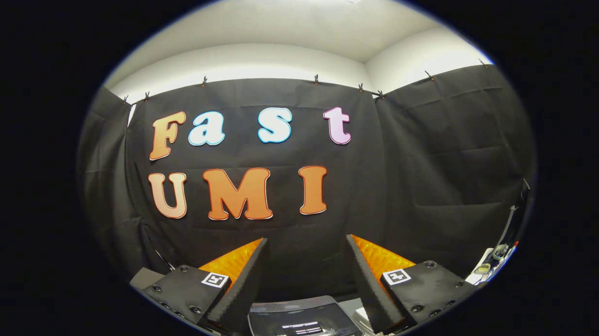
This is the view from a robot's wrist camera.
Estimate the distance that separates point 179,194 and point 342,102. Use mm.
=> 1353 mm
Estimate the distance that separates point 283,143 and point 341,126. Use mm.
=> 435 mm
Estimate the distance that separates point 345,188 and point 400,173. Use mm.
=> 457 mm
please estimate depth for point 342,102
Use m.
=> 1.109 m
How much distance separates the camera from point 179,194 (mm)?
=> 744 mm
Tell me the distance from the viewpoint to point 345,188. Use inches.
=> 38.3 in
